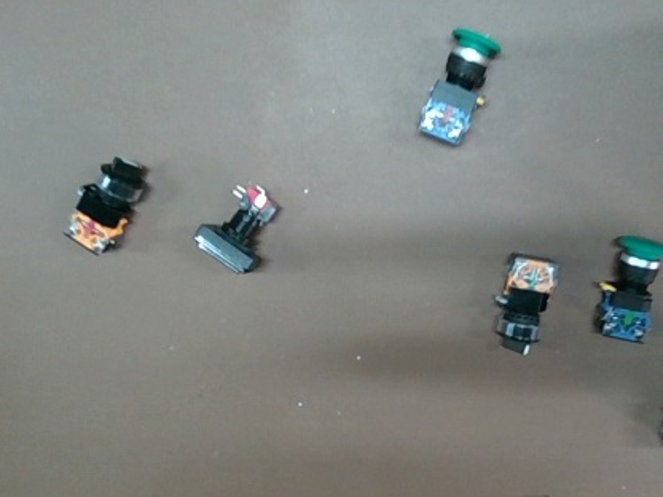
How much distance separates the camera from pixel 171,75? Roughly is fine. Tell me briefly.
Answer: About 51 cm from the camera.
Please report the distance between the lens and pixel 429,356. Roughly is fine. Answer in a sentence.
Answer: That's 51 cm.
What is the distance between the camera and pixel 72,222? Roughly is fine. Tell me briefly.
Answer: Depth: 51 cm.
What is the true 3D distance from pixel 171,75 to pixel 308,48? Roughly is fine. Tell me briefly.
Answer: Approximately 11 cm.
